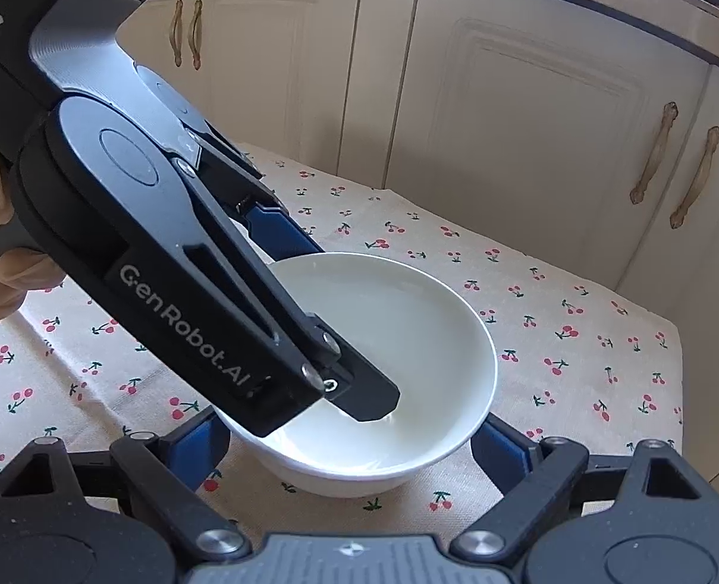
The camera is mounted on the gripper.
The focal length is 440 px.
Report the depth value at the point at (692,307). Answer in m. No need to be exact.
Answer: 0.48 meters
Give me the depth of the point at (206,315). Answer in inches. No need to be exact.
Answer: 3 inches
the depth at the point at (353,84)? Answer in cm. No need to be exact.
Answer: 60 centimeters
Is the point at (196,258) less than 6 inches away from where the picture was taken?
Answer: yes
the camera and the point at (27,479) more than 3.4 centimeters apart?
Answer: yes
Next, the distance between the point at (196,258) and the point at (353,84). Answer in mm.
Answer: 596 millimeters
